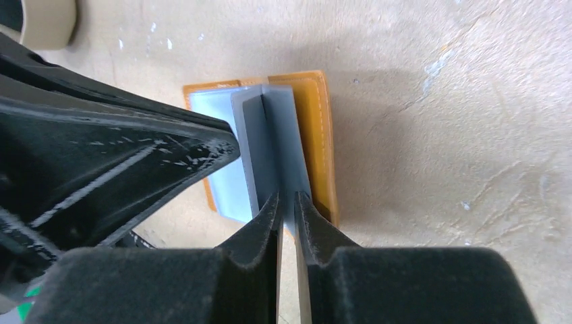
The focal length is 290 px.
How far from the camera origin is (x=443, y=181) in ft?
0.455

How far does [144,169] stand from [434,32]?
13.2 centimetres

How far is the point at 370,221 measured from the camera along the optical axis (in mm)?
168

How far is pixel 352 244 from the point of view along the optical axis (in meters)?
0.080

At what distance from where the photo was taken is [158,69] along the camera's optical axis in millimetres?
238

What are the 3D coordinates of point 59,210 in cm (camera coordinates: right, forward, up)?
(-8.3, 10.3, -1.5)

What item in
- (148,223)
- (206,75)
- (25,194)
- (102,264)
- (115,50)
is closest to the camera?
(102,264)

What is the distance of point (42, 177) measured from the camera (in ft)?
0.331

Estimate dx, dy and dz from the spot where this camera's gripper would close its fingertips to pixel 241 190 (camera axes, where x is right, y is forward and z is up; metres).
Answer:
(-0.030, 0.037, 0.000)

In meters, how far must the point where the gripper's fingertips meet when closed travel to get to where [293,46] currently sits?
0.083

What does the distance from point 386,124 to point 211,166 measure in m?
0.087

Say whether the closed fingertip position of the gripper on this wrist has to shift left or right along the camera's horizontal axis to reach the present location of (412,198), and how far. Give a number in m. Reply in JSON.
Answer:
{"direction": "right", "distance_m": 0.064}

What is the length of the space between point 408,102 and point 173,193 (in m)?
0.114

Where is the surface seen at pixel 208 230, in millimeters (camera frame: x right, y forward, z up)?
(-76, 270, -58)

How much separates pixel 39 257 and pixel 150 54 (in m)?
0.185

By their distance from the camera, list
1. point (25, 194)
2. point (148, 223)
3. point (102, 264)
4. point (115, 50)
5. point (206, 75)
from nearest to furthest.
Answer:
1. point (102, 264)
2. point (25, 194)
3. point (206, 75)
4. point (115, 50)
5. point (148, 223)

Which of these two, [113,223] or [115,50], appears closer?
[113,223]

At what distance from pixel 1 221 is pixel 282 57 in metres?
0.141

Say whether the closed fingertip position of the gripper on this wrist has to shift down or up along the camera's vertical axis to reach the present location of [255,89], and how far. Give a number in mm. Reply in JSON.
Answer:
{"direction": "up", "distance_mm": 52}

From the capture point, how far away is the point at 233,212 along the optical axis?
0.658 feet

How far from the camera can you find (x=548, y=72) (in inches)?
4.18

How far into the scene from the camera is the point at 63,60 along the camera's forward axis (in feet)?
1.101

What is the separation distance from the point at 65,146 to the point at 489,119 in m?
0.162

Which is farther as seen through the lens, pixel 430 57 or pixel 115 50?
pixel 115 50

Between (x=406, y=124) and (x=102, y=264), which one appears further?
(x=406, y=124)

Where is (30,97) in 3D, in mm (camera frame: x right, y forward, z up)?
(-80, 89, 21)

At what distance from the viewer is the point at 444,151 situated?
13.5 centimetres
